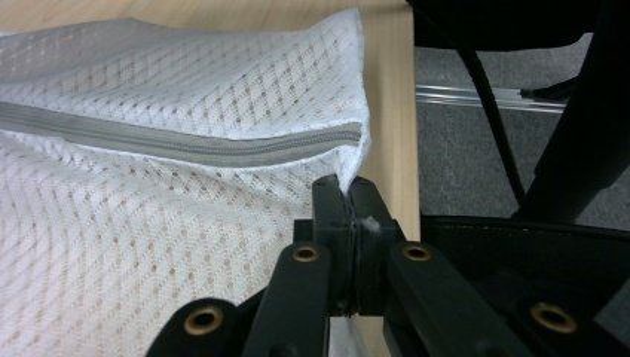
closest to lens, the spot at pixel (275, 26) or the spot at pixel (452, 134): The spot at pixel (275, 26).
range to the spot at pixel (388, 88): 17.4 centimeters.
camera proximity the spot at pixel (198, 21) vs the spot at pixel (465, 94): The spot at pixel (198, 21).
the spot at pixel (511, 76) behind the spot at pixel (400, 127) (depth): 102.8 centimeters.
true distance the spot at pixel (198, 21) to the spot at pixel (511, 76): 129.6 centimeters.
